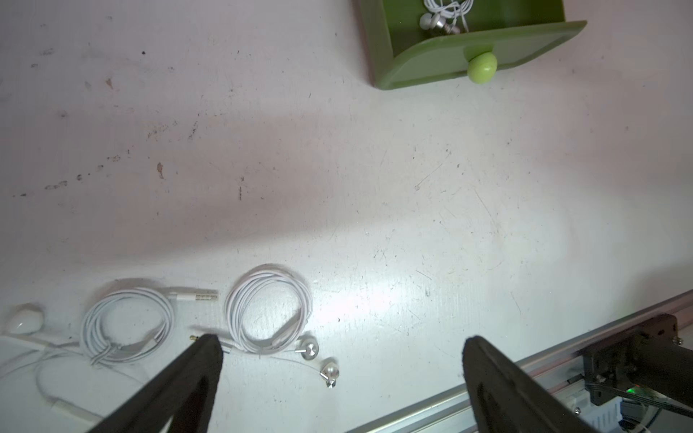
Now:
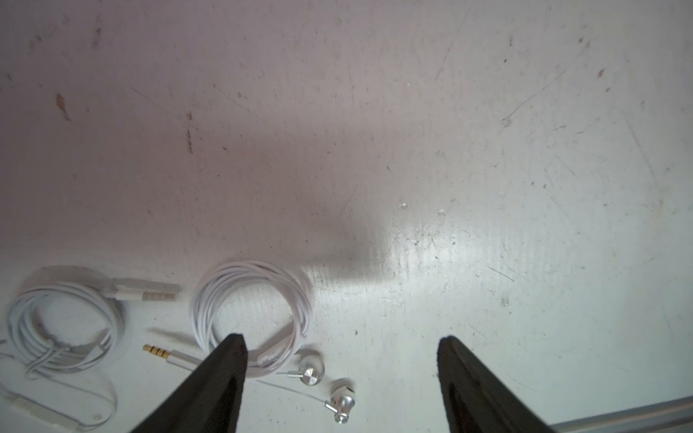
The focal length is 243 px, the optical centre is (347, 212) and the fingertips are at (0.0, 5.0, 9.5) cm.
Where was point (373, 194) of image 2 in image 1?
[349, 226]
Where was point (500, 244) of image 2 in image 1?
[421, 256]
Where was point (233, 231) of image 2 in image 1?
[261, 251]
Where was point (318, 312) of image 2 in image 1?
[314, 306]
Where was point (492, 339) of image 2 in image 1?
[423, 319]
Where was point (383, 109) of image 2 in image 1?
[353, 179]
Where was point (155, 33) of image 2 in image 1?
[228, 133]
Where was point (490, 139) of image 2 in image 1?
[410, 196]
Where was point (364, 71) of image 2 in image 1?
[344, 159]
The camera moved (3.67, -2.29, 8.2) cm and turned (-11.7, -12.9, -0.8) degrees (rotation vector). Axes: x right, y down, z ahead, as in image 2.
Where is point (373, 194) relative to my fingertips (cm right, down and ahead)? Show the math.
Match in image 1: (349, 226)
Lens distortion: small
Corrected for the turn = (349, 226) rotated by (11.7, 12.9, 0.8) degrees = (405, 176)
Parallax in x = 405 - 373 = 32 px
Pixels from centre = 405 - 347 = 58 px
Depth = (focal length * move right - pixels from centre * move ahead) / parallax = (243 * 3.67 - 58 * 8.2) / 32 = (891.81 - 475.6) / 32 = 416.21 / 32 = 13.0 cm
Right of the camera = (x - centre x) * depth / focal length = (373 - 347) * 13.0 / 243 = 1.4 cm
Down from the camera = (y - centre y) * depth / focal length = (194 - 212) * 13.0 / 243 = -1.0 cm
Offset = (right, down, depth) - fingertips = (1.4, -1.0, 13.0) - (0.0, 5.0, 9.5) = (1.4, -6.0, 3.5) cm
If I closed now, would that point be between the fingertips? no
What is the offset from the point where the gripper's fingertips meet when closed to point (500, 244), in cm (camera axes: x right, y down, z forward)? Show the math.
Match in image 1: (421, 256)
Lens distortion: small
Corrected for the turn = (421, 256) rotated by (11.7, 12.9, 0.8) degrees = (484, 209)
Parallax in y = 209 - 244 = -35 px
Pixels from centre = 209 - 212 = -3 px
Depth = (focal length * move down - pixels from centre * move ahead) / parallax = (243 * (-2.29) - (-3) * 8.2) / (-35) = (-556.47 - (-24.6)) / (-35) = -531.87 / (-35) = 15.2 cm
Right of the camera = (x - centre x) * depth / focal length = (500 - 347) * 15.2 / 243 = 9.6 cm
Down from the camera = (y - centre y) * depth / focal length = (244 - 212) * 15.2 / 243 = 2.0 cm
Offset = (right, down, depth) - fingertips = (9.6, 2.0, 15.2) - (0.0, 5.0, 9.5) = (9.6, -3.0, 5.7) cm
If I closed now, would that point be between the fingertips? no
